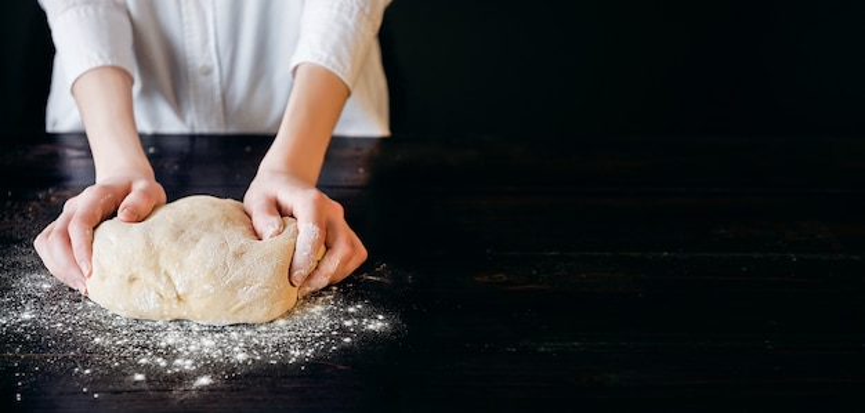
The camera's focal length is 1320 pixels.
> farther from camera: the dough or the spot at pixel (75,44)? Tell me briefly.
My answer is the spot at pixel (75,44).
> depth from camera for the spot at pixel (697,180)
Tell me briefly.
I'd estimate 5.5 ft.
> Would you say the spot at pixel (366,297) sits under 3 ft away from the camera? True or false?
False.
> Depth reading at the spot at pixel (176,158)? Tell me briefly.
5.5 ft or so.
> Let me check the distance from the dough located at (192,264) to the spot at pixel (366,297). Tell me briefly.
I get 0.6 ft.
